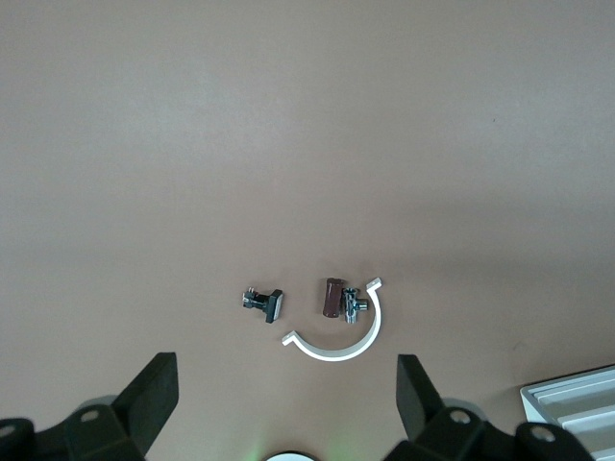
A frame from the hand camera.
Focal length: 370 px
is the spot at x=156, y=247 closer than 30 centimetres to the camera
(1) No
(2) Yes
1

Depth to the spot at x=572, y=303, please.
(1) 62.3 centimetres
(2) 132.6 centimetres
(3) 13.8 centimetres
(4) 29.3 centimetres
1

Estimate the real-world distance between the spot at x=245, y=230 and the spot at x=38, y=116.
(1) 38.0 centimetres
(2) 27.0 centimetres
1

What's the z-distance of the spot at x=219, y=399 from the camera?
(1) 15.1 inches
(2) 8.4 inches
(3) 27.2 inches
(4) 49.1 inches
3

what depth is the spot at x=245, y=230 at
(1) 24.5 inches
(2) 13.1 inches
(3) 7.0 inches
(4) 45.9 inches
1

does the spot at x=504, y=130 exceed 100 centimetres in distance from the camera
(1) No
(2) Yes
1

